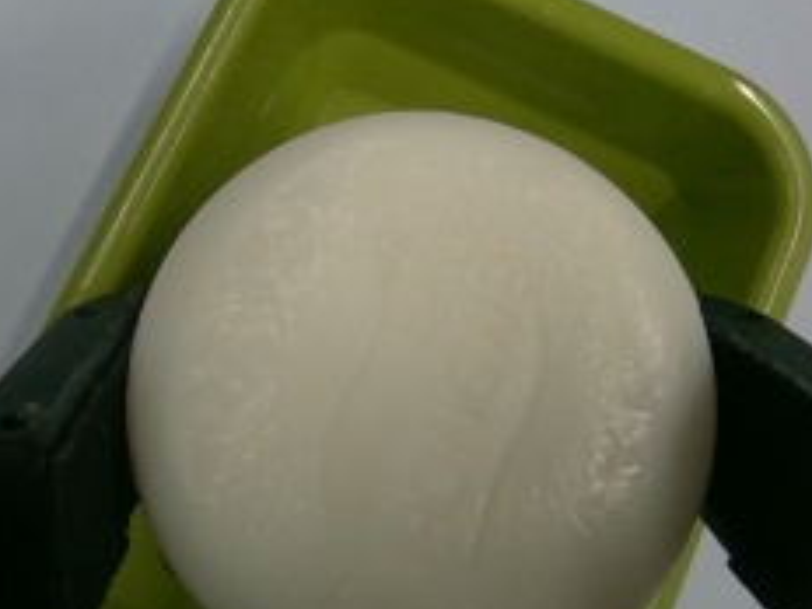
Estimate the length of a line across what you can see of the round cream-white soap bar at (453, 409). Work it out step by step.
Real span ≈ 5.9 cm
Endpoints: (131, 409), (712, 409)
Span in pixels = 712 - 131 = 581 px
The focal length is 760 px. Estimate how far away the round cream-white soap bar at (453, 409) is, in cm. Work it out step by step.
Distance from the camera = focal length × real span / span in pixels = 760 × 5.9 / 581 = 7.7 cm
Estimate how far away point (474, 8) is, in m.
0.124
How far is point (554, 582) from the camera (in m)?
0.071
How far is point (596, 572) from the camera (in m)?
0.072
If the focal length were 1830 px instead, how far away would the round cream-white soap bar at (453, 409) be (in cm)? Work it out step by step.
Distance from the camera = focal length × real span / span in pixels = 1830 × 5.9 / 581 = 18.6 cm
